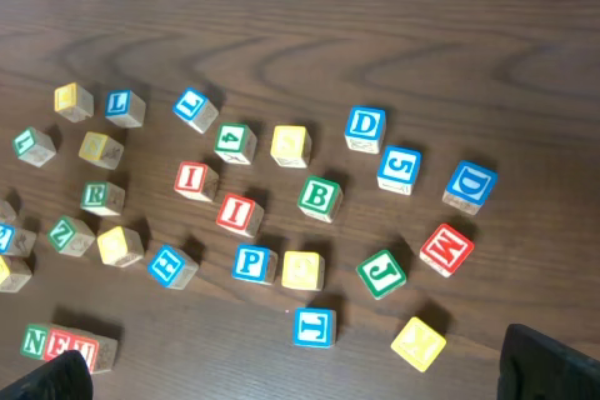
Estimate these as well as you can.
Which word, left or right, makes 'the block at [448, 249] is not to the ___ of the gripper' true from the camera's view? left
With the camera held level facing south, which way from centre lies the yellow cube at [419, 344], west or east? west
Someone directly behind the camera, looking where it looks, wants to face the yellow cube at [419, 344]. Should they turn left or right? right
